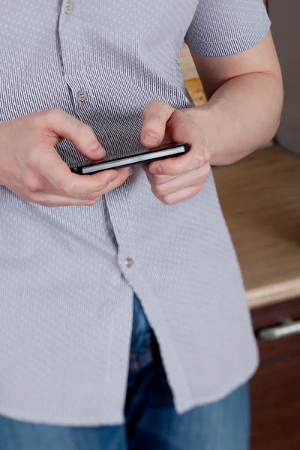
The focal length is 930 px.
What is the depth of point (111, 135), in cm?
119.2
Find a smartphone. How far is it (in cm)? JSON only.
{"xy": [135, 159], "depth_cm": 106.2}
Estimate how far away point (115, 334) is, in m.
1.17
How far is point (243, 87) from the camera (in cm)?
132.7
